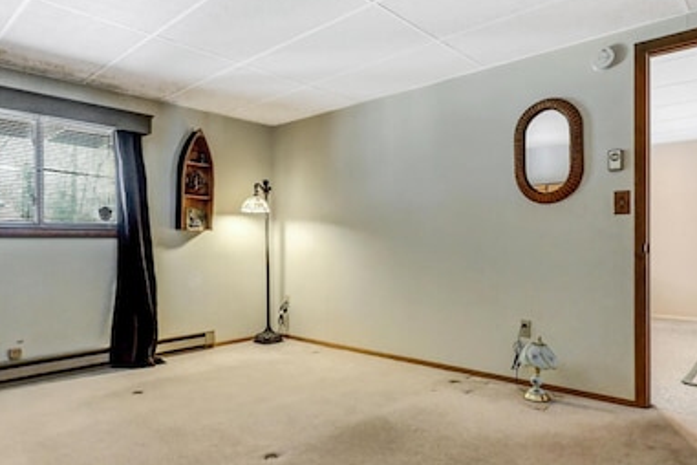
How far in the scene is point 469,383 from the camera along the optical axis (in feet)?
11.7

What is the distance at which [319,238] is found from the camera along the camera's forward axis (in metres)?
5.06

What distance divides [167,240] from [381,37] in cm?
277

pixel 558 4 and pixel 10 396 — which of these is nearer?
pixel 558 4

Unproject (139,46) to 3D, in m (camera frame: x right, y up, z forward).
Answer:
(-1.41, 1.26, 3.38)

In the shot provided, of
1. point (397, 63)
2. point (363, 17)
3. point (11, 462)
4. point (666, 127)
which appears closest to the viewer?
point (11, 462)

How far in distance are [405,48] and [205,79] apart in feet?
5.54

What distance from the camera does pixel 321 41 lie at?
3277mm

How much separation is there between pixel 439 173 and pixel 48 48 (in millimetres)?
3003

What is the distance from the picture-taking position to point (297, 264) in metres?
5.28

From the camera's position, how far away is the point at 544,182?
3.46 m

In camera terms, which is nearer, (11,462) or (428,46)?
(11,462)

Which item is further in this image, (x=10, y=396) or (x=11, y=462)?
(x=10, y=396)

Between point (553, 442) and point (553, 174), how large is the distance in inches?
71.6

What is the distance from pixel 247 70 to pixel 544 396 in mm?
3203

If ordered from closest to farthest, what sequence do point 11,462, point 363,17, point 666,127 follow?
point 11,462, point 363,17, point 666,127

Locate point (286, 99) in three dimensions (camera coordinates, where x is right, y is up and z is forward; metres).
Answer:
(-0.57, 1.24, 4.59)

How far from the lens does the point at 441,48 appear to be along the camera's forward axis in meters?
3.39

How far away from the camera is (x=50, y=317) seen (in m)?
3.95

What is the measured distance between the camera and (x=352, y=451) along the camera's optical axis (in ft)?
7.90

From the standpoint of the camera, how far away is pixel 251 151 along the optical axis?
212 inches

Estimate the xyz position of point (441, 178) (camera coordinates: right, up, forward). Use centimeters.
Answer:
(79, 45, 405)

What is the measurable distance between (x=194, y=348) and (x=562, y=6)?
419cm
